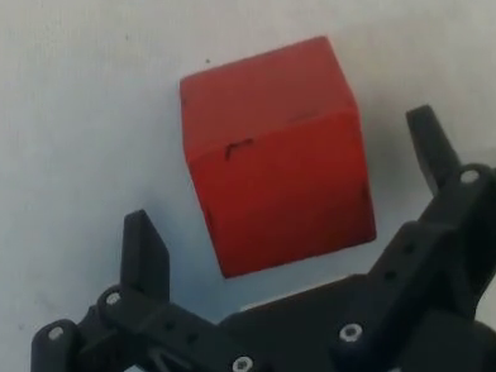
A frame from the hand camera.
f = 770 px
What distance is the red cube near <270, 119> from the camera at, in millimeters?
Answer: 226
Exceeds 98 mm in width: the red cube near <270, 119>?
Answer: Nope.
